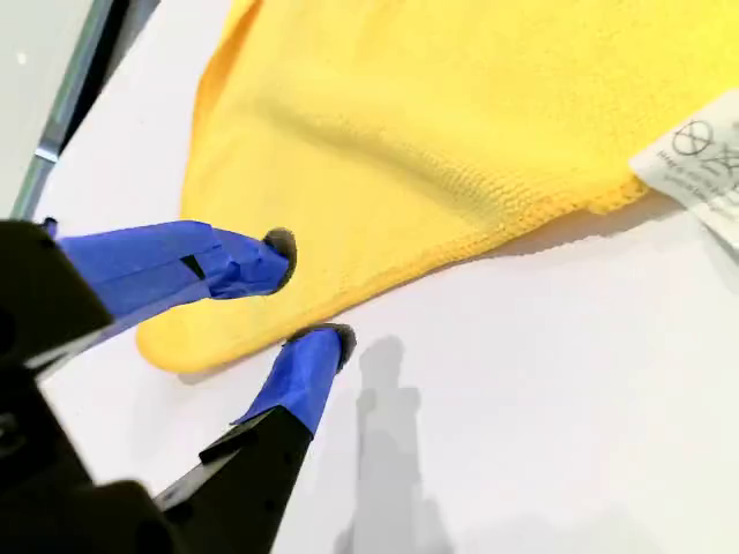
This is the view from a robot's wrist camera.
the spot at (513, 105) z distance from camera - 15.6 centimeters
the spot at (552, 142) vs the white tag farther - The spot at (552, 142)
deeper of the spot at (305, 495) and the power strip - Power strip not found
